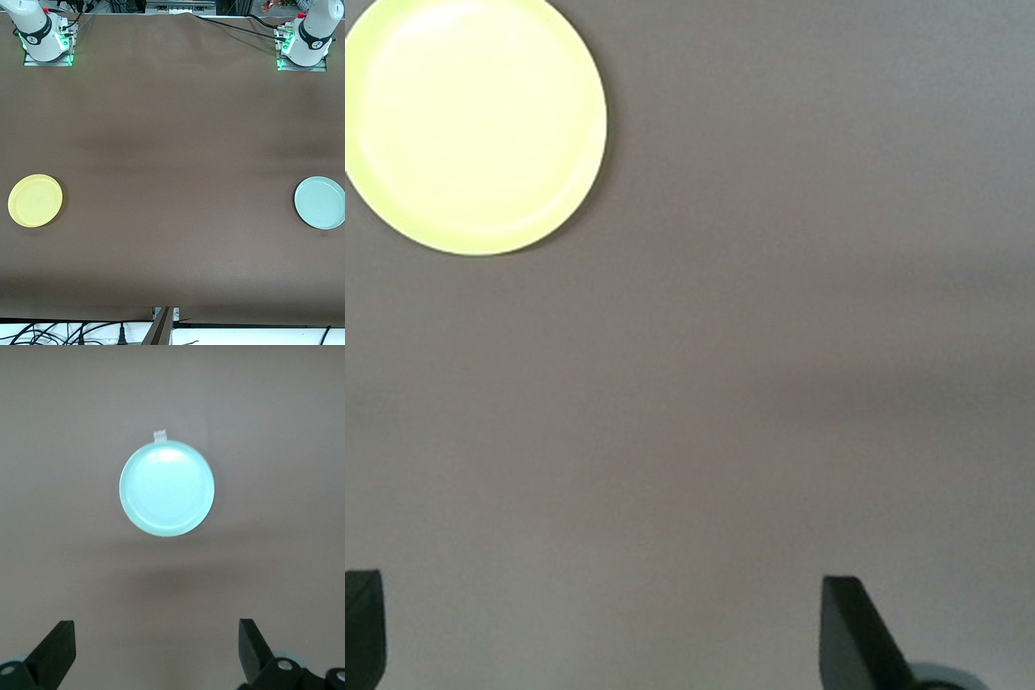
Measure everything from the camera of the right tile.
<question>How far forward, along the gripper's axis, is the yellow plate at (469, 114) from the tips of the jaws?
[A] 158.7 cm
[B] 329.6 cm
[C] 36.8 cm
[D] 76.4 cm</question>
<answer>[C] 36.8 cm</answer>
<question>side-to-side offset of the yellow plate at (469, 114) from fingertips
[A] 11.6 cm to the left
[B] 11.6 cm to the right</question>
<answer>[A] 11.6 cm to the left</answer>
